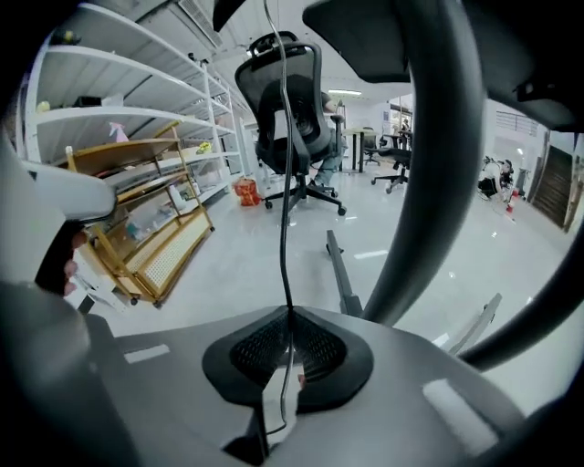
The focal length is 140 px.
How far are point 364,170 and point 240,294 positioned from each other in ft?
9.92

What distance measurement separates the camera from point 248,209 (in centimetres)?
123.9

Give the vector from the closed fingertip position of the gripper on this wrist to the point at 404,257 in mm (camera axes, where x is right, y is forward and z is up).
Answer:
(104, -7, 35)

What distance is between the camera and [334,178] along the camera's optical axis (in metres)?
1.93

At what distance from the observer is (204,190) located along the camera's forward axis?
4.960 feet

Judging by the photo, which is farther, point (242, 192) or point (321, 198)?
point (242, 192)

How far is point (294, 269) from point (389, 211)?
867mm

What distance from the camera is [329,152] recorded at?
72.5cm

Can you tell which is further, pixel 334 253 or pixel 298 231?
pixel 298 231

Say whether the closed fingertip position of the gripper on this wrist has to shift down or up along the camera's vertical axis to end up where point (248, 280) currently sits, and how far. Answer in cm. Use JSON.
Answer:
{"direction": "down", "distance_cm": 13.1}

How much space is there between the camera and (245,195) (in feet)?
4.04

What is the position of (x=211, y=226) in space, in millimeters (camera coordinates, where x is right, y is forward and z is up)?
(-598, 932, 75)

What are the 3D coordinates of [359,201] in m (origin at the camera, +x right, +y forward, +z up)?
(0.589, 1.116, 0.311)

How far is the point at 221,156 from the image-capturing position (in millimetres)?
1657

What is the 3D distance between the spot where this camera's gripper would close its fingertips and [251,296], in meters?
0.44

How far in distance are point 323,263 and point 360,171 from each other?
2390 millimetres

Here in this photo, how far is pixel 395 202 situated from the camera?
103.1cm

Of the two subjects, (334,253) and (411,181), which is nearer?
(411,181)

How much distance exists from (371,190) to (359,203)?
47.3cm

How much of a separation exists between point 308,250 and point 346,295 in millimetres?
360

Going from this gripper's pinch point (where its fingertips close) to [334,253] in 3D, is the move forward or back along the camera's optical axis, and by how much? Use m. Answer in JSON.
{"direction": "forward", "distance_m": 0.363}

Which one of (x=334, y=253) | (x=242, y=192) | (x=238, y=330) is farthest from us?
(x=242, y=192)

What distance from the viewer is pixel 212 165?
7.723 feet

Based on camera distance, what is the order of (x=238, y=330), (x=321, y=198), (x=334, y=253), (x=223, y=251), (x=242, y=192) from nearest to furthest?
(x=238, y=330), (x=334, y=253), (x=223, y=251), (x=321, y=198), (x=242, y=192)

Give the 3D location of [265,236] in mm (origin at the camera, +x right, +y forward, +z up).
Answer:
(-159, 818, 0)

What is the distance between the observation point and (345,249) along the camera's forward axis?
2.105 ft

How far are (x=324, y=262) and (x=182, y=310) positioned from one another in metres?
0.64
